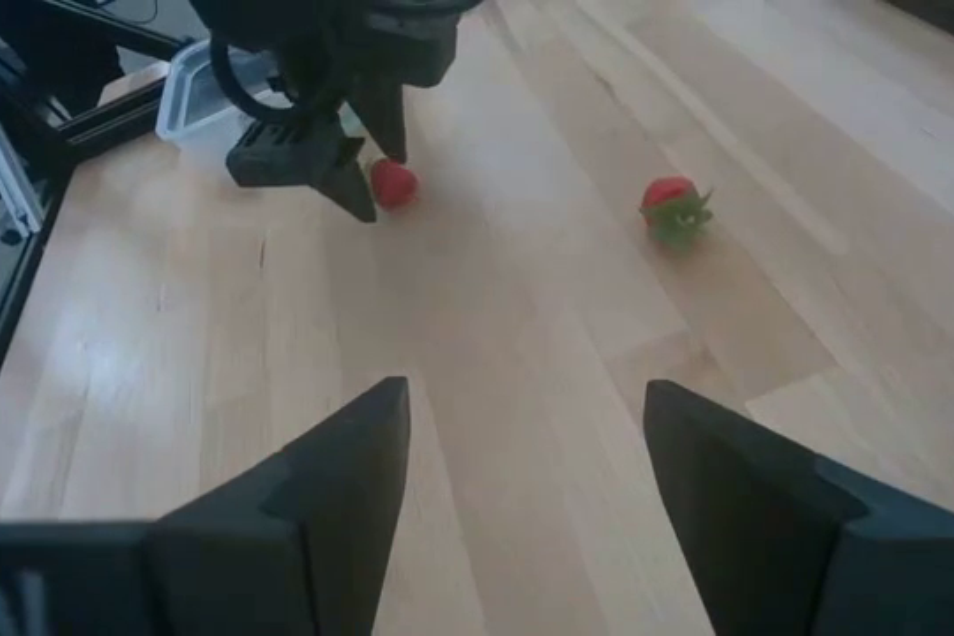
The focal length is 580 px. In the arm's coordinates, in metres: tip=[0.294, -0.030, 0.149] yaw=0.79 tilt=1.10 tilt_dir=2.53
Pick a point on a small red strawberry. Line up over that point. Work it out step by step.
Small red strawberry: pixel (394, 182)
Where the gripper would land: (632, 616)
Offset right in the picture ~ -0.119 m
Offset up in the picture ~ 0.288 m
Picture right, in the arm's axes = (cos(yaw), sin(yaw)) = (cos(0.79), sin(0.79)) = (0.704, 0.710)
Picture up, in the arm's axes = (-sin(yaw), cos(yaw)) = (-0.710, 0.704)
Move = offset right * picture right + offset up * picture up = -0.119 * (0.704, 0.710) + 0.288 * (-0.710, 0.704) = (-0.288, 0.118) m
New position = tip + move = (0.294, -0.030) + (-0.288, 0.118) = (0.006, 0.088) m
Distance to move = sqrt((-0.288)**2 + 0.118**2) = 0.311 m
Lined up before the move (within 0.02 m)? 0.311 >= 0.02, so no
